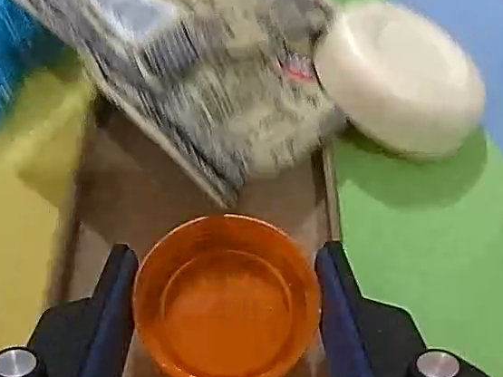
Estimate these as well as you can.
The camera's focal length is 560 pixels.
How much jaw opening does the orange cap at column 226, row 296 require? 3.8 centimetres
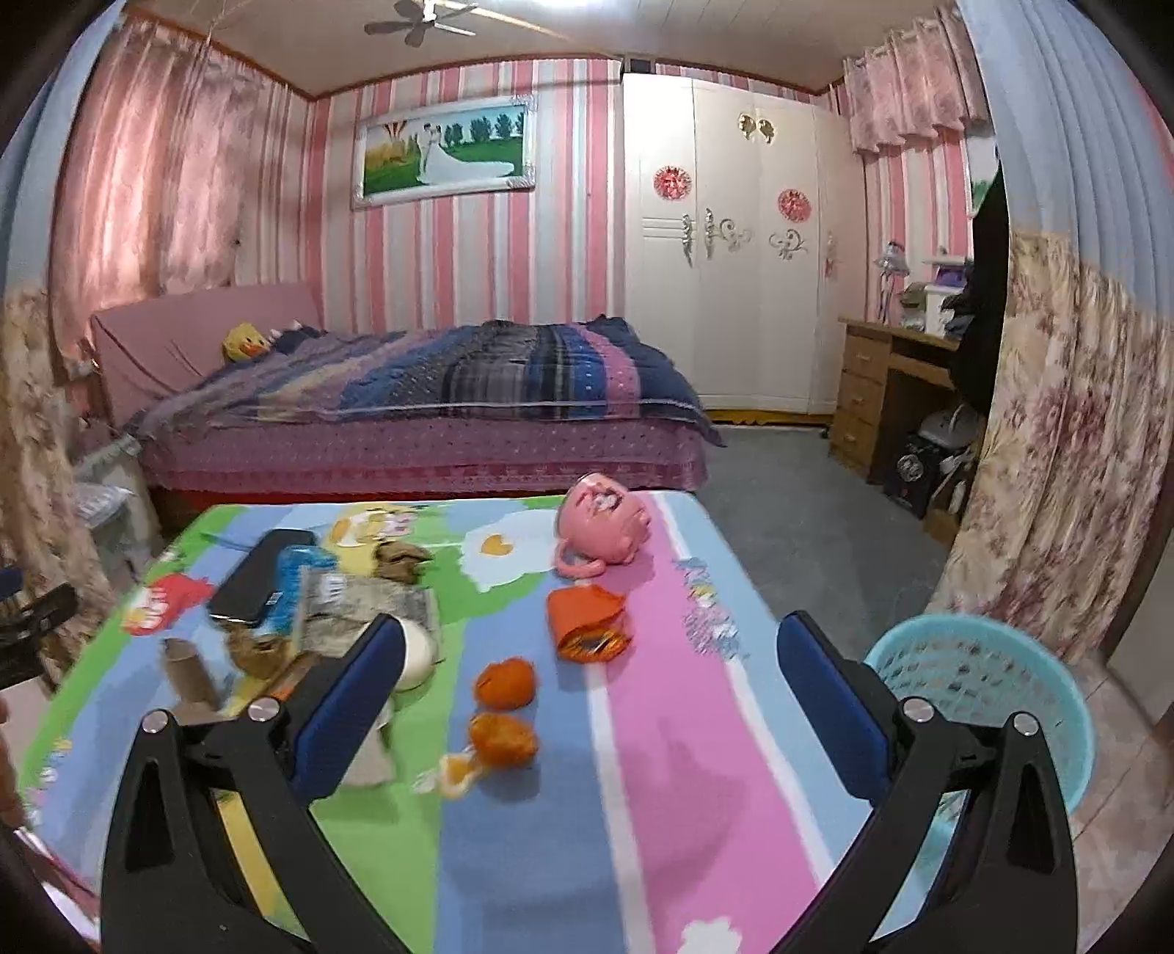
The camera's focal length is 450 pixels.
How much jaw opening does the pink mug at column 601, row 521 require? 8.6 centimetres
